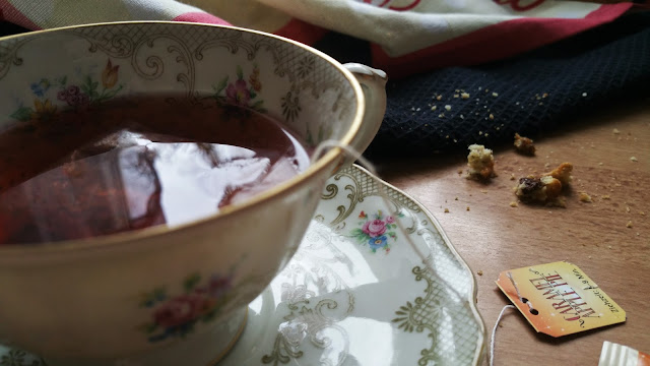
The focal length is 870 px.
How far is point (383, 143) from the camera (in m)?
0.332
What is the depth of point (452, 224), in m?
0.298
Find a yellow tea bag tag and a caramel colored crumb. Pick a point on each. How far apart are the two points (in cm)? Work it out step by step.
Yellow tea bag tag: at (559, 299), depth ≈ 26.4 cm
Caramel colored crumb: at (545, 187), depth ≈ 30.8 cm
Offset in the image plane ≈ 3.5 cm
Depth offset = 30.8 - 26.4 = 4.4 cm
Straight-line distance = sqrt(offset in the image plane^2 + depth offset^2) = sqrt(3.5^2 + 4.4^2) = 5.6 cm
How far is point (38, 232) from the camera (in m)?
0.221
